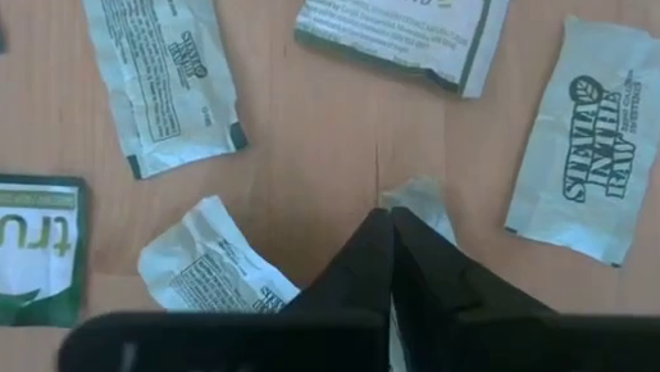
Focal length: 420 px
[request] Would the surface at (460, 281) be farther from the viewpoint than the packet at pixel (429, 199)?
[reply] no
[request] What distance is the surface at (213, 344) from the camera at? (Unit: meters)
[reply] 0.037 meters
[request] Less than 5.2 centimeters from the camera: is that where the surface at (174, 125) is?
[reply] no
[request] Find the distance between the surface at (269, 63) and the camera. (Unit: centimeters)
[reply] 11.0 centimeters
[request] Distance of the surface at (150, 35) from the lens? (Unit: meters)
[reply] 0.110 meters
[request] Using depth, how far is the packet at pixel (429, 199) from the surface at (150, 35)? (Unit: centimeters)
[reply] 8.5 centimeters
